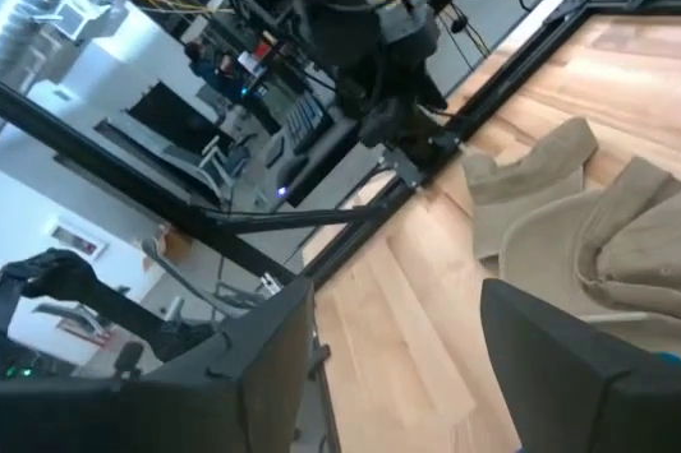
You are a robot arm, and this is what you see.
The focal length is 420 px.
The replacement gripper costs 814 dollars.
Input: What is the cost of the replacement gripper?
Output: The replacement gripper costs 814 dollars.
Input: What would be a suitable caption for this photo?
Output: Robot gripper above a wooden table with tan fabric
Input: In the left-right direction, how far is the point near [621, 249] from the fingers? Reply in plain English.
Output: Compared with the fingertips, the point near [621, 249] sits off to the side by 237 millimeters to the right.
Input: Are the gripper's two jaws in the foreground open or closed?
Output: The gripper's two jaws are open, with a gap between them.
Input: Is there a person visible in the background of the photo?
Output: Yes, a person is visible in the background.
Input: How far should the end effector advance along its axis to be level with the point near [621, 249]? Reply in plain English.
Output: The approach-axis offset between the TCP and the point near [621, 249] is 265 millimeters.
